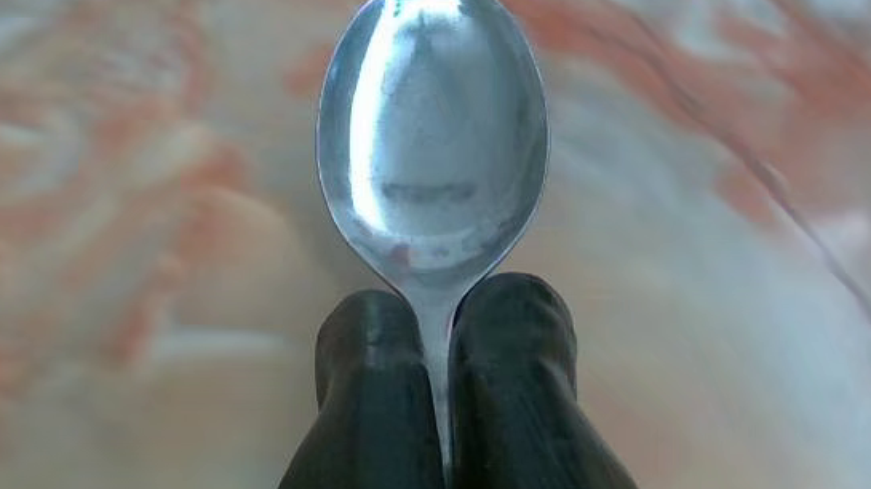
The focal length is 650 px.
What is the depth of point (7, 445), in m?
0.138
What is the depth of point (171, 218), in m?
0.168
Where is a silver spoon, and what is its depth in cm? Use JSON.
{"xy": [432, 125], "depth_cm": 11.9}
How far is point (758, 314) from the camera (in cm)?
12.9
